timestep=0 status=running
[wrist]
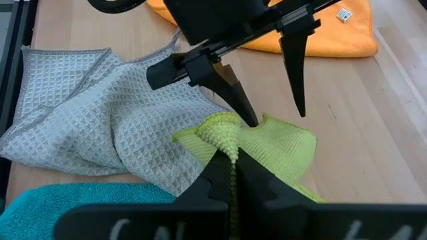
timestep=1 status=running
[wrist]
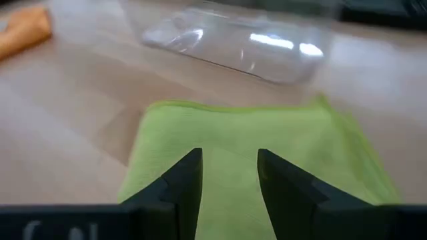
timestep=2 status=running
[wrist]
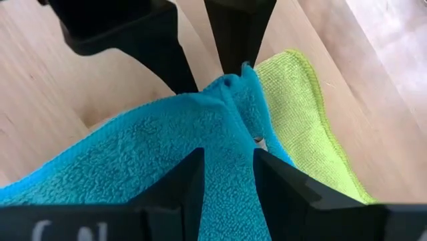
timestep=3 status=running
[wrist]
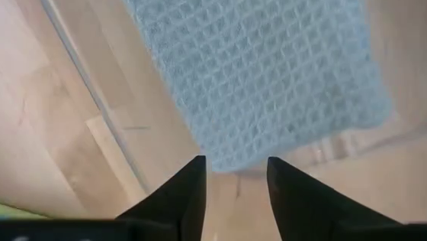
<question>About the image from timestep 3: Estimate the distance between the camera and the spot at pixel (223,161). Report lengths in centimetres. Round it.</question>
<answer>17 centimetres</answer>
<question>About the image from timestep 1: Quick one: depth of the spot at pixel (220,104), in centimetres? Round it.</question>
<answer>20 centimetres</answer>
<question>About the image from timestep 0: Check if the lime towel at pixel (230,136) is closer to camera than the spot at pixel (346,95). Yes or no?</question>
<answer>Yes</answer>
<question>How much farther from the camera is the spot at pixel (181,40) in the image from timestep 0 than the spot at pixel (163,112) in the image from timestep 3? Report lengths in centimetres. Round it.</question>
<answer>14 centimetres</answer>
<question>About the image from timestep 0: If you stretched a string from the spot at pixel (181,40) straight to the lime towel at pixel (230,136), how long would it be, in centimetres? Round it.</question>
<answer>26 centimetres</answer>
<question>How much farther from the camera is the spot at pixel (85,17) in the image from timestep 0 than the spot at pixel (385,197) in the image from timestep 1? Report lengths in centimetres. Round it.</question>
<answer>19 centimetres</answer>
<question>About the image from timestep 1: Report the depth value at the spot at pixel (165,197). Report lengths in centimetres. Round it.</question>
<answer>6 centimetres</answer>
